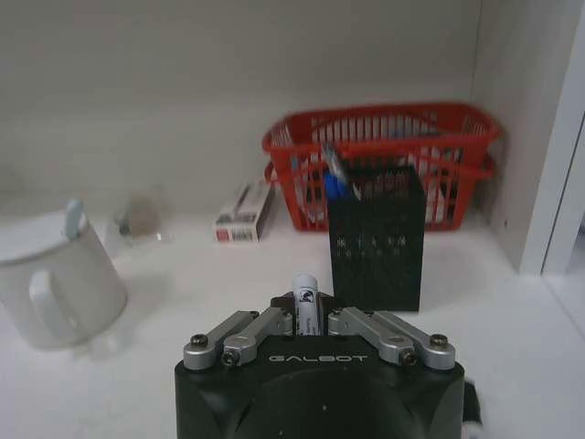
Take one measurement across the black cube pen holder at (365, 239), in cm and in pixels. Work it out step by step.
Actual span ≈ 6.9 cm
Edges: (329, 239), (423, 239)
Span in the image = 423 − 329 = 94 px
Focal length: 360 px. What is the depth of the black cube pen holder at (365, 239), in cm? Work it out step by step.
Depth = focal length × actual span ÷ span in the image = 360 × 6.9 ÷ 94 = 26.4 cm
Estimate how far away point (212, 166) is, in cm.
58.6
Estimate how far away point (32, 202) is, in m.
0.637
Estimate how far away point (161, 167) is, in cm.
60.6
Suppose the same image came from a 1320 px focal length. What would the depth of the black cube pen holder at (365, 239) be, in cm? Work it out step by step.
Depth = focal length × actual span ÷ span in the image = 1320 × 6.9 ÷ 94 = 96.9 cm
